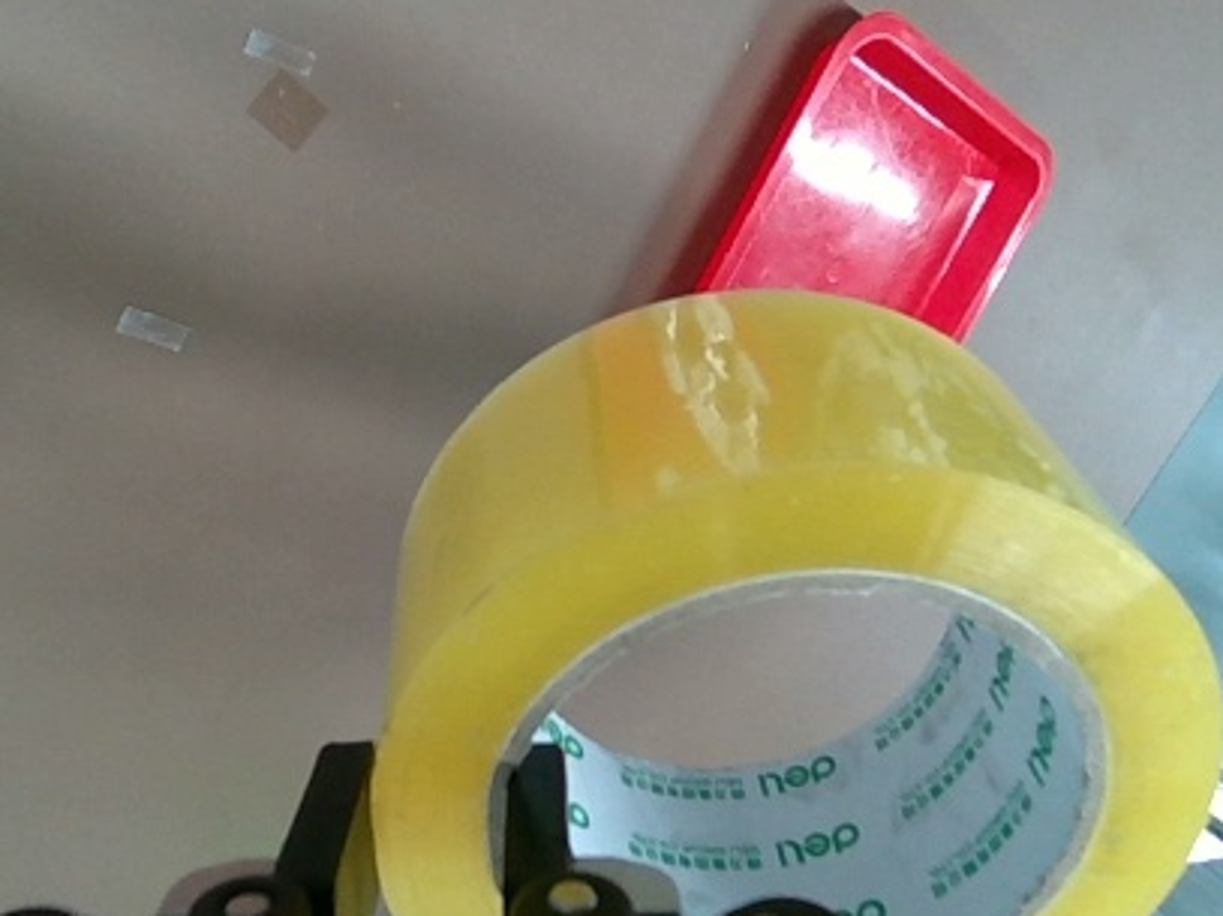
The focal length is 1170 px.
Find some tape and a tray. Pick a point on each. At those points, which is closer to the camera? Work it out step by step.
Tape: at (716, 464), depth ≈ 12.7 cm
Tray: at (896, 193), depth ≈ 74.7 cm
Compare the depths: 12.7 < 74.7
Closer to the camera: tape
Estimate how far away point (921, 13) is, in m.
0.702
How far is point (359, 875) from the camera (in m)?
0.146
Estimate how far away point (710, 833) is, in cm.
19.5
